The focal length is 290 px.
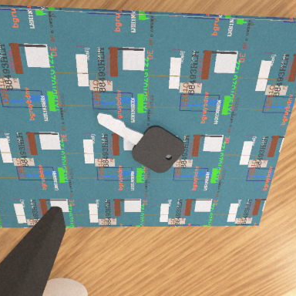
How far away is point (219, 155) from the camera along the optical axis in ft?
0.613

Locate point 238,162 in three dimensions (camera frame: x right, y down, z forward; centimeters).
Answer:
(5.9, 1.0, 19.0)

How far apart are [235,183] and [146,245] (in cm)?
10.6

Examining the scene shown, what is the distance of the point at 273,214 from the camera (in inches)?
9.66

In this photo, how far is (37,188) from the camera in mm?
195

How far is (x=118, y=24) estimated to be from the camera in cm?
14.7

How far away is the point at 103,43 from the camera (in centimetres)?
15.2

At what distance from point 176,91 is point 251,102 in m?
0.046

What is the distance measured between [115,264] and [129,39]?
202 millimetres

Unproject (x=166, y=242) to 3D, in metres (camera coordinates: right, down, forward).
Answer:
(0.017, 0.084, 0.257)

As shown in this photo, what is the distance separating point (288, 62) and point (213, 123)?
5.3cm

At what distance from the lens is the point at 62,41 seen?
0.151 metres

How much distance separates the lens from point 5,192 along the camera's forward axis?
19.6 cm

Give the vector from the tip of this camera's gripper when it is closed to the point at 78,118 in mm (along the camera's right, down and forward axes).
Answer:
(-55, -42, 68)

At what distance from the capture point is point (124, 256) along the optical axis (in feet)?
0.866

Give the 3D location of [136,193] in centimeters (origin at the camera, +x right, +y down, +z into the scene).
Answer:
(-0.8, 3.1, 20.0)

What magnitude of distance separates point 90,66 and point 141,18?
0.119 ft

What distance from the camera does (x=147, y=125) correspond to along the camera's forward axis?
175 millimetres

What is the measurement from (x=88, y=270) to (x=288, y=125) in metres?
0.213
